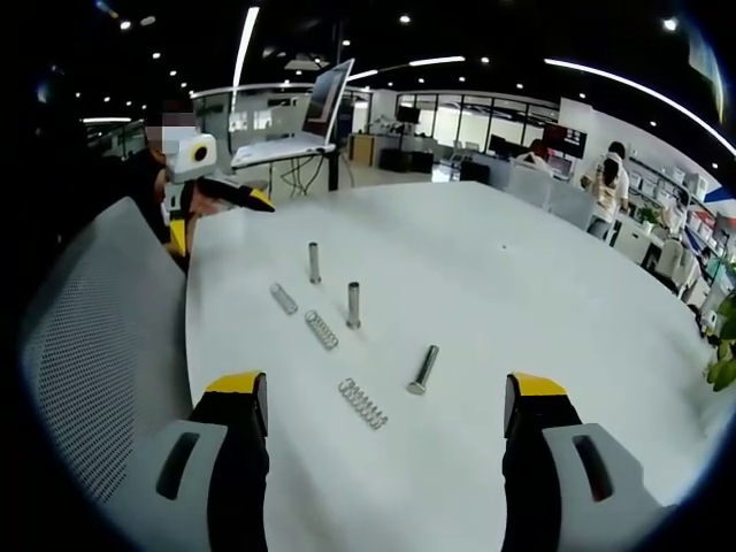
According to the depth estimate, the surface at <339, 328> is 0.273 m from the camera.
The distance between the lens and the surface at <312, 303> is 0.305 m.
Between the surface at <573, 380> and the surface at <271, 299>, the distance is 0.406 m.
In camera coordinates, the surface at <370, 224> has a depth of 0.532 m.
